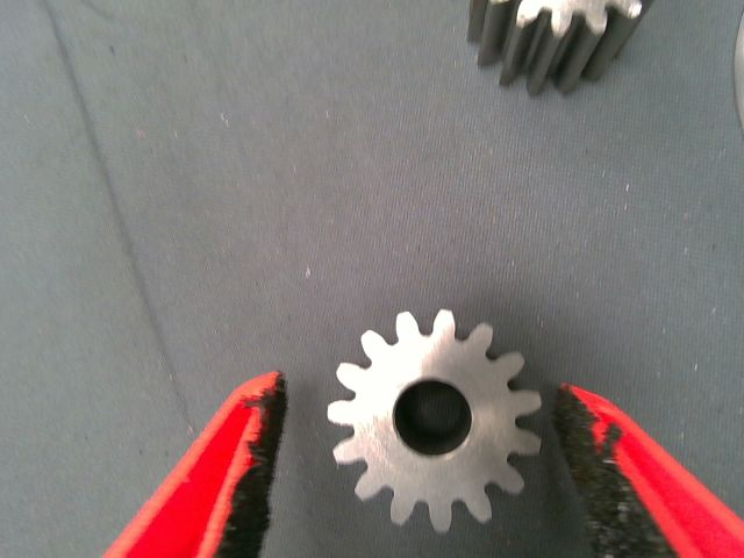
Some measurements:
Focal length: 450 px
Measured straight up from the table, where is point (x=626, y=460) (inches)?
1.4 inches.
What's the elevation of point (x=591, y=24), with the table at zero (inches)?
1.0 inches.
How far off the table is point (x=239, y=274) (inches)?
0.0 inches.
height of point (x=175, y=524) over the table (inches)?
2.1 inches.
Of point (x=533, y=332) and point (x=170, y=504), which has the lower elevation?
Point (x=533, y=332).
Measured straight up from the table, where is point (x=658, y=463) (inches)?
1.5 inches.
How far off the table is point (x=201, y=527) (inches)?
2.0 inches.
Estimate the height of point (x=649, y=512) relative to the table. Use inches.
1.6 inches.
